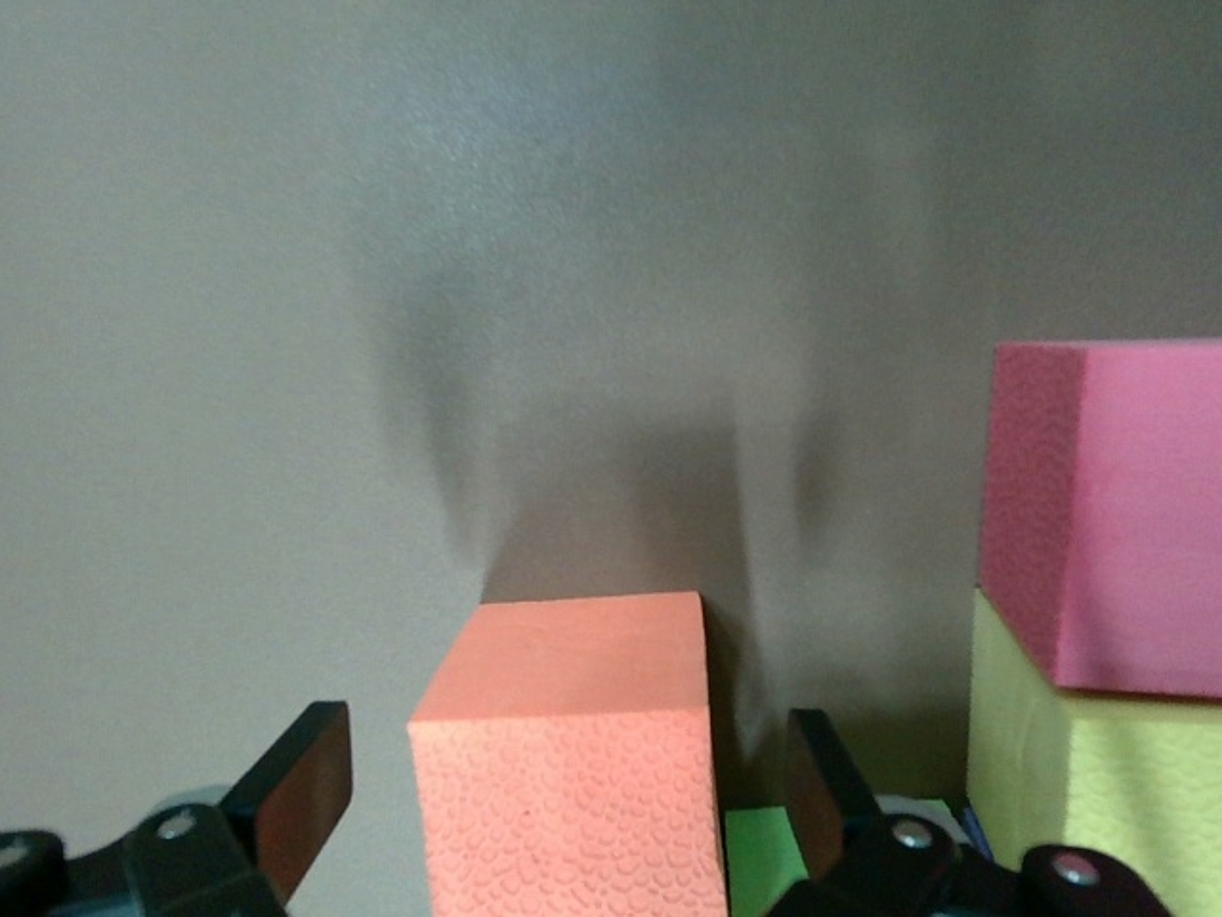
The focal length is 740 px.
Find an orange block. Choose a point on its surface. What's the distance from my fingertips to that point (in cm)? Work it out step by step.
Where the fingertips would meet: pixel (570, 746), depth ~ 16.4 cm
Orange block: pixel (573, 755), depth ~ 13.9 cm
Ahead = object depth - fingertip depth = 13.9 - 16.4 = -2.5 cm
Right of the fingertips ~ 0.2 cm
Down from the fingertips ~ -0.8 cm
Straight-line distance = sqrt(ahead**2 + right**2 + down**2) = sqrt((-2.5)**2 + 0.2**2 + (-0.8)**2) = 2.6 cm
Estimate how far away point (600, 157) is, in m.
0.17
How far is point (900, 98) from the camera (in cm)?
16.6
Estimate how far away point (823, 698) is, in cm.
19.5
